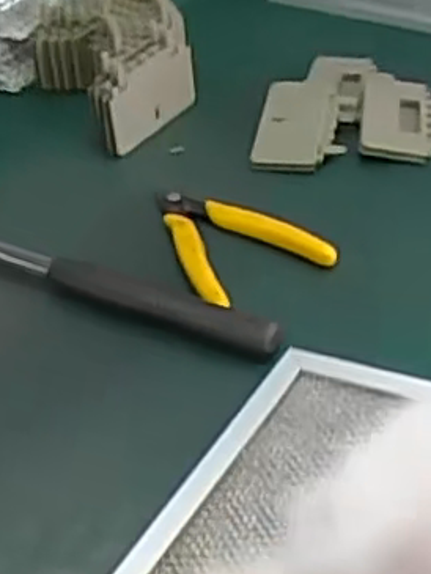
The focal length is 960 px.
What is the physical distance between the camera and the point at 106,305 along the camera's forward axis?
1.675 feet

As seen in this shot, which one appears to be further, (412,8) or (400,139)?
(412,8)

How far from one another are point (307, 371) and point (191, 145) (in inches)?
9.82

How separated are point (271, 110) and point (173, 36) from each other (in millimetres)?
83

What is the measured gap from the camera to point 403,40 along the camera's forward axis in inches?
29.80

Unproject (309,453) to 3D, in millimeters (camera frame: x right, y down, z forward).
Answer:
(40, 72, 410)

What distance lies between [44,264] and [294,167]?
178 millimetres

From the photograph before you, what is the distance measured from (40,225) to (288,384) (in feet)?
0.780

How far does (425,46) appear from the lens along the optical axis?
0.750m

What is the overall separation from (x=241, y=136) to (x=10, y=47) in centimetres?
18.2

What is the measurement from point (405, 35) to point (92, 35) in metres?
0.242

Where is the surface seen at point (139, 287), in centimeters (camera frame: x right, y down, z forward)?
(-4.0, 0.0, 50.1)

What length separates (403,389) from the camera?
0.426 metres

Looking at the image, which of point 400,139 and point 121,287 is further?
point 400,139

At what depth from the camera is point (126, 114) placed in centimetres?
63.2

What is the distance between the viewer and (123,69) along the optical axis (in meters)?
0.620

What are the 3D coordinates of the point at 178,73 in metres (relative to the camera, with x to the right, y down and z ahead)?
(-0.026, -0.142, 0.656)

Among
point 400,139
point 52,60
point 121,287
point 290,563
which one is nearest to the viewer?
point 290,563

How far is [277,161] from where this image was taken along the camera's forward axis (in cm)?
61.4

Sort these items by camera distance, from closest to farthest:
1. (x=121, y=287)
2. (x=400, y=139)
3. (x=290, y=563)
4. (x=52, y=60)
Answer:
(x=290, y=563) → (x=121, y=287) → (x=400, y=139) → (x=52, y=60)

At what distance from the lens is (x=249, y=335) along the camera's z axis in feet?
1.579

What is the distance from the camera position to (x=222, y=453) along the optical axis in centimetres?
40.6

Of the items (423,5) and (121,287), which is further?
(423,5)
